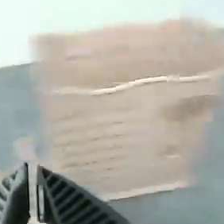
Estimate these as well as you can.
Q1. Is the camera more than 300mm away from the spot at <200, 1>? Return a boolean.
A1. true

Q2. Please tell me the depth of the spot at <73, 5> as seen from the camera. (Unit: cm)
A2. 55.4cm

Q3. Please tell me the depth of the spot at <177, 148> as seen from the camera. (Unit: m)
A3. 0.366m

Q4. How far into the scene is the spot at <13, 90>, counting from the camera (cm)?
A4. 50.8cm

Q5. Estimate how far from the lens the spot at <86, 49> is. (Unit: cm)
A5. 43.1cm

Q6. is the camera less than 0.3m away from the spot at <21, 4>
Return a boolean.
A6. false

